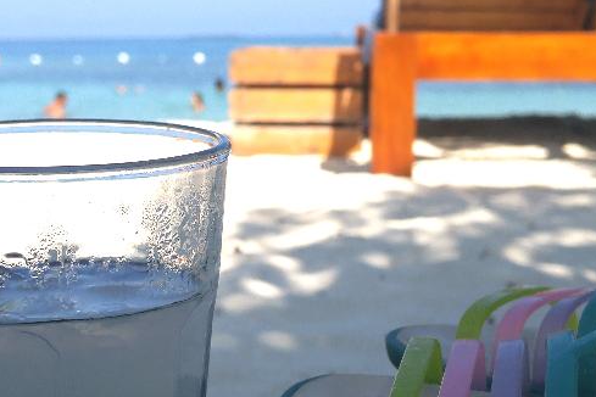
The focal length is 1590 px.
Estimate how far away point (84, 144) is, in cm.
195.5
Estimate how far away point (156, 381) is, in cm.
190.9
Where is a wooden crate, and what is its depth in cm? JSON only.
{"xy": [296, 100], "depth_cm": 452.0}
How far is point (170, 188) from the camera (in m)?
1.900
